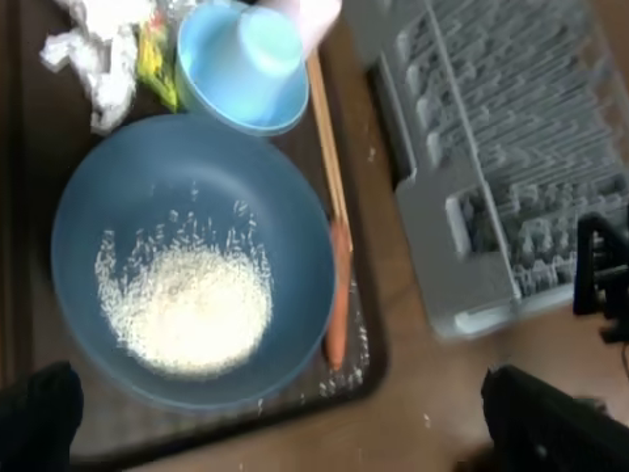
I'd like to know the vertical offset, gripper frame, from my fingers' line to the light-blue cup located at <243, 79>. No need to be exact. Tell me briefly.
4 centimeters up in the tool frame.
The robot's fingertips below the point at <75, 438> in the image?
No.
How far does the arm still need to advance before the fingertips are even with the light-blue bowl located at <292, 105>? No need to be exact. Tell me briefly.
Close to 31 centimeters.
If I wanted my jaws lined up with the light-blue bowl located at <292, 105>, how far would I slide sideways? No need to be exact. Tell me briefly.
1 centimeter right, roughly.
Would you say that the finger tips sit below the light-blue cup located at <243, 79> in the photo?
Yes.
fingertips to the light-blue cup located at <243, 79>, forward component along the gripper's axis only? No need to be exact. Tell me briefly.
About 27 centimeters, forward only.
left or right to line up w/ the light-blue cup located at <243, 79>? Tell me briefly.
Left, no doubt.
